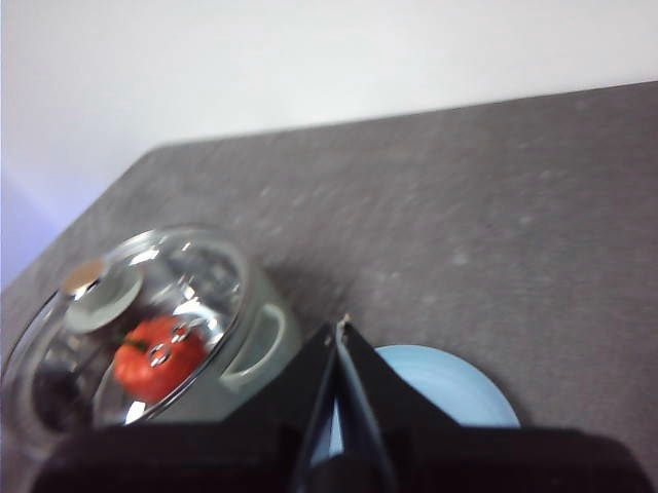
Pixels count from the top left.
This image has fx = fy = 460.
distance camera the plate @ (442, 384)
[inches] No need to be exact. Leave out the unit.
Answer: 16
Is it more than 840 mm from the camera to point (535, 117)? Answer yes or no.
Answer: No.
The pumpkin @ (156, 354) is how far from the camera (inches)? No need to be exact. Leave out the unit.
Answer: 16
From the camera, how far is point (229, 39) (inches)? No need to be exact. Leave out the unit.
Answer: 32
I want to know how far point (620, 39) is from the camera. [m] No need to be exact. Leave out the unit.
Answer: 0.61
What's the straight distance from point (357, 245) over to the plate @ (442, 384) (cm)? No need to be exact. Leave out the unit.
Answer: 23
